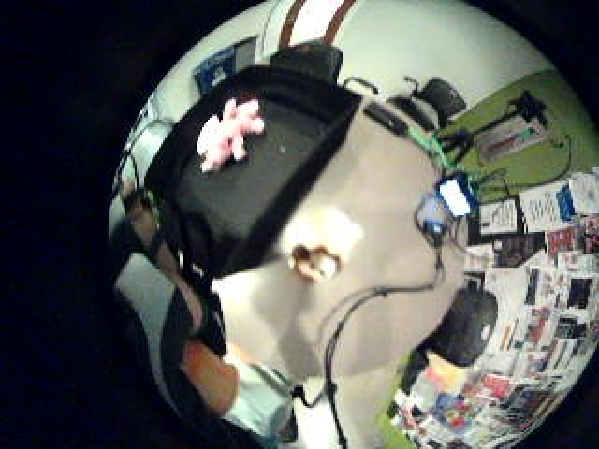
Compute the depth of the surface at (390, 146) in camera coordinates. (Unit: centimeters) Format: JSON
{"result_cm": 38}
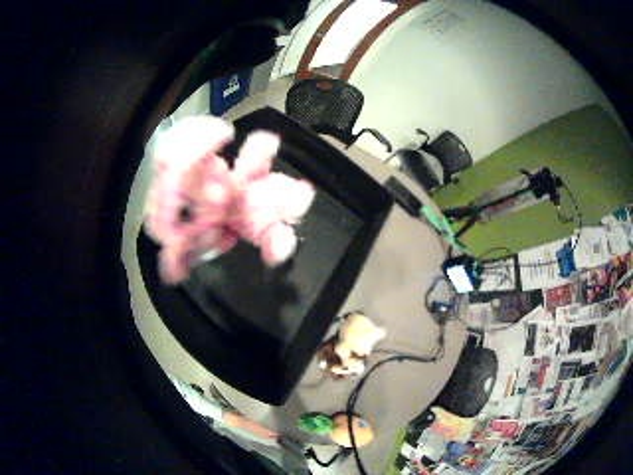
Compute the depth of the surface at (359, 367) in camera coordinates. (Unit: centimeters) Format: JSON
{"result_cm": 22}
